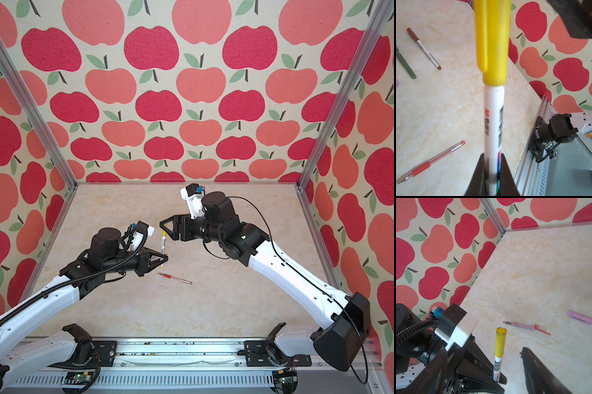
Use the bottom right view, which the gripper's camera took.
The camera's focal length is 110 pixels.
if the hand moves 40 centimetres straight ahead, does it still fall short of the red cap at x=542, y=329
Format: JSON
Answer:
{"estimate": false}
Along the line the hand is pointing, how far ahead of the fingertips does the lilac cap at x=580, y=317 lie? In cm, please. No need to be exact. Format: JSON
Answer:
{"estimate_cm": 17}
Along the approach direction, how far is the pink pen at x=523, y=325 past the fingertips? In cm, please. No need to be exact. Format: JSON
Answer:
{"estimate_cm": 23}
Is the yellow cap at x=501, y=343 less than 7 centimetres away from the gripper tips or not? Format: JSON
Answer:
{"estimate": true}
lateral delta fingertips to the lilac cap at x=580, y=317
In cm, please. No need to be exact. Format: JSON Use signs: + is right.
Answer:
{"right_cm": 27}
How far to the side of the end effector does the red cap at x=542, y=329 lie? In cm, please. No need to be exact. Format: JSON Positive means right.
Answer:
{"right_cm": 19}
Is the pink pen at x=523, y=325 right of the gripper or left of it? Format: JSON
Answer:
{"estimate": "right"}
